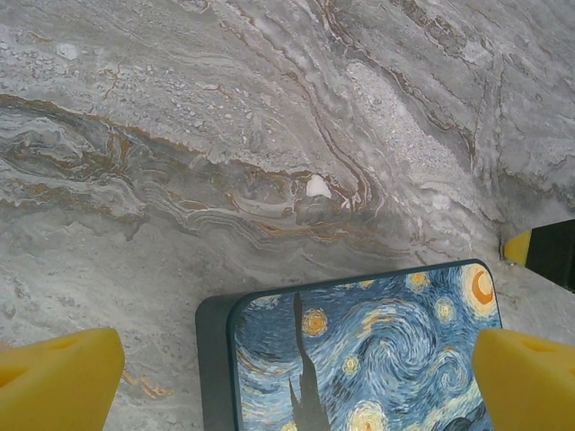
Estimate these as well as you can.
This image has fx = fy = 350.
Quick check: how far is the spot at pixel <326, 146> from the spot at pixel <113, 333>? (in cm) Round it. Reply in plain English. The estimated distance from the spot at pixel <113, 333> to the spot at pixel <326, 146> is 22 cm.
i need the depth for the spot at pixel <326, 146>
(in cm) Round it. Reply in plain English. The range from the camera to the spot at pixel <326, 146> is 28 cm.
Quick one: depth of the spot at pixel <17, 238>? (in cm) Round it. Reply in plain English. From the lens, the spot at pixel <17, 238> is about 18 cm away.
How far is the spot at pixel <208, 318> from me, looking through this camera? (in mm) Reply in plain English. Relative to the camera, the spot at pixel <208, 318> sits at a depth of 174 mm.
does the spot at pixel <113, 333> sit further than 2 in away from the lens Yes
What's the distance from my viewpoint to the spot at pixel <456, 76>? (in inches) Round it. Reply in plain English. In camera coordinates, the spot at pixel <456, 76> has a depth of 15 in.
